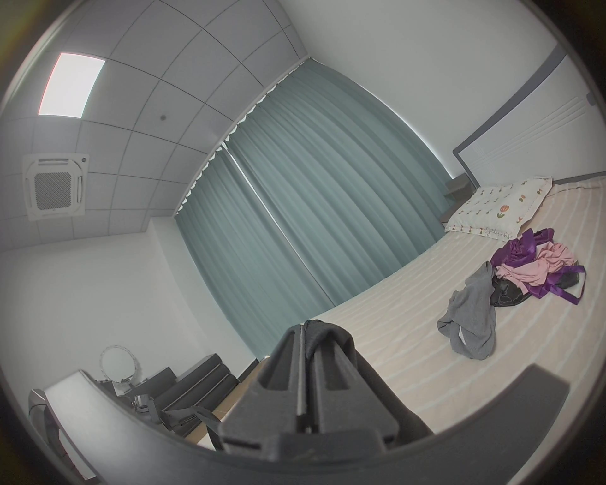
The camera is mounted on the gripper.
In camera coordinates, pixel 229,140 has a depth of 1.926 meters.
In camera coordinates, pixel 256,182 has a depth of 1.836 meters.
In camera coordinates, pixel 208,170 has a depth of 2.115 meters.
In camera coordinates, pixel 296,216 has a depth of 1.711 meters.
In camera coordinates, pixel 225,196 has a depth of 2.030 meters.
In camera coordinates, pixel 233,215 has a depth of 2.009 meters.
